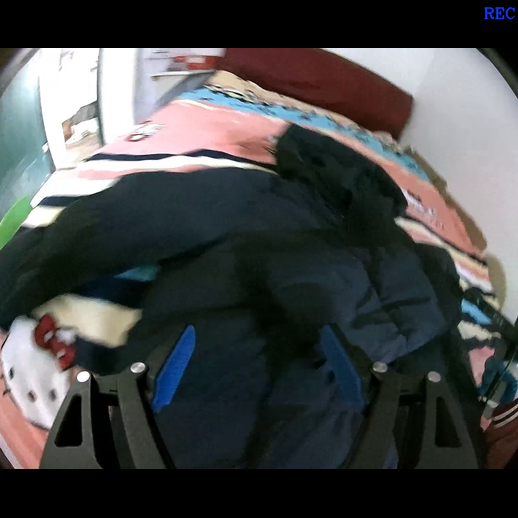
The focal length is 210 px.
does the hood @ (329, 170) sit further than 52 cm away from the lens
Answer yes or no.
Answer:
No.
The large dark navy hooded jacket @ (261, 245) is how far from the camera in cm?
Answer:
Roughly 22.6 cm.
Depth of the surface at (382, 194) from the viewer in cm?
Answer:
Roughly 44.4 cm.
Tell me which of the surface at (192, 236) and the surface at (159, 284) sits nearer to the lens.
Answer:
The surface at (159, 284).
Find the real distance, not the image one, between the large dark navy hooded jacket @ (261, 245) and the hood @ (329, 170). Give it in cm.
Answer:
Roughly 17.4 cm.
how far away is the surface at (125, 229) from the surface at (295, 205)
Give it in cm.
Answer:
Roughly 22.5 cm.
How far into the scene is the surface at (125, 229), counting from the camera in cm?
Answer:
Roughly 18.0 cm.
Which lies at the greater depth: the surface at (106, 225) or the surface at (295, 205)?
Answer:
The surface at (295, 205).
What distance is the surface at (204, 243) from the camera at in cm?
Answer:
Roughly 21.6 cm.
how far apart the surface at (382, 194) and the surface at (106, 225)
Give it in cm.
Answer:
Roughly 56.1 cm.
